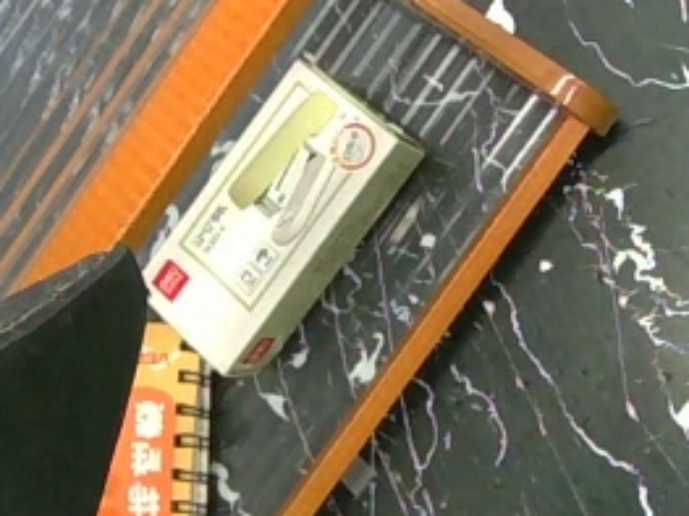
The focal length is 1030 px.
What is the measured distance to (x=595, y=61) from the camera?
383 millimetres

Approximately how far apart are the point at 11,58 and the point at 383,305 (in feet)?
0.56

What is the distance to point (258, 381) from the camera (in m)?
0.43

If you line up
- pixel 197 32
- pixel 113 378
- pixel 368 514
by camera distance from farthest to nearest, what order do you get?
1. pixel 368 514
2. pixel 197 32
3. pixel 113 378

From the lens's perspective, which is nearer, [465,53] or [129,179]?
[129,179]

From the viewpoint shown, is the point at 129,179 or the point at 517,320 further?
the point at 517,320

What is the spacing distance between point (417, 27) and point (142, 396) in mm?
187

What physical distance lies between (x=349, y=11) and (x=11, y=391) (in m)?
0.34

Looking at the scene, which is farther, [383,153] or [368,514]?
[368,514]

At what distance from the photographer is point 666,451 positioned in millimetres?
357

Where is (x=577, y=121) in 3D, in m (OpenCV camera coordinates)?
(0.082, -0.048, 0.353)

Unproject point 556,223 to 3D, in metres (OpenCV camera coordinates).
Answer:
(0.080, -0.013, 0.384)

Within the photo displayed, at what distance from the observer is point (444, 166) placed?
40.6cm

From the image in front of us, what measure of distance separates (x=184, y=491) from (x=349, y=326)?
0.300ft

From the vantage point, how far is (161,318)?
407 millimetres

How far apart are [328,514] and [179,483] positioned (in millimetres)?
61

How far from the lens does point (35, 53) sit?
310mm

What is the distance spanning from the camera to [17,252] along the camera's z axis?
30.4 cm

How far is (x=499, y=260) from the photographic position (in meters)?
0.39

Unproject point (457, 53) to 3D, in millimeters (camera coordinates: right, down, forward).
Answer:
(46, -83, 409)

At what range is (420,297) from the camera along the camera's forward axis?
0.41m

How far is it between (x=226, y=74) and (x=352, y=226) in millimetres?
136

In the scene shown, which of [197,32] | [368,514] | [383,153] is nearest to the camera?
[197,32]
